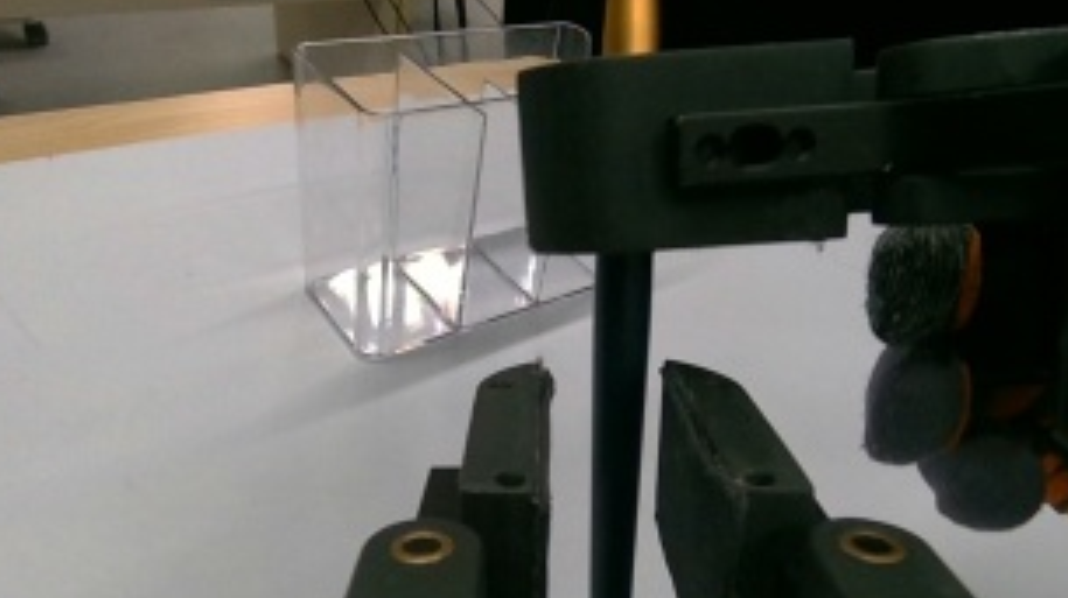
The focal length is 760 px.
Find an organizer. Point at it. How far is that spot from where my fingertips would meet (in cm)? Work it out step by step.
Where the fingertips would meet: pixel (590, 435), depth ~ 11.4 cm
Organizer: pixel (425, 267), depth ~ 28.0 cm
Forward = object depth - fingertip depth = 28.0 - 11.4 = 16.6 cm
Right of the fingertips ~ -4.6 cm
Down from the fingertips ~ -5.1 cm
Distance = sqrt(forward**2 + right**2 + down**2) = sqrt(16.6**2 + (-4.6)**2 + (-5.1)**2) = 18.0 cm
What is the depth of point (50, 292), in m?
0.298
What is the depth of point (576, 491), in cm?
26.4
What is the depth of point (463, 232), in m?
0.280
